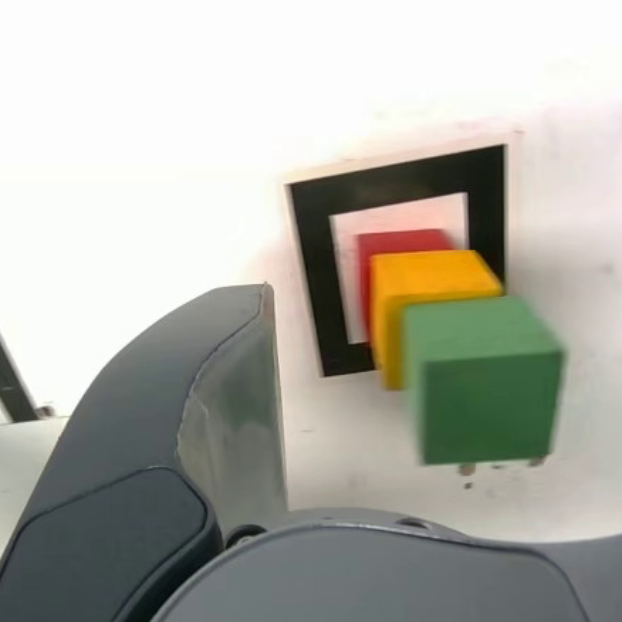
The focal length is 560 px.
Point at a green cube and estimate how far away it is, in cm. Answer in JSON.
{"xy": [484, 362], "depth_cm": 16.0}
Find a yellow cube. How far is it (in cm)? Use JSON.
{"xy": [421, 276], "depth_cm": 20.3}
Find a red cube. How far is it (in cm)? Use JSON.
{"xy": [415, 240], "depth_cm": 26.0}
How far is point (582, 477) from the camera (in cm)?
32.8
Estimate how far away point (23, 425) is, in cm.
33.2
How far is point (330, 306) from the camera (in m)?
0.283
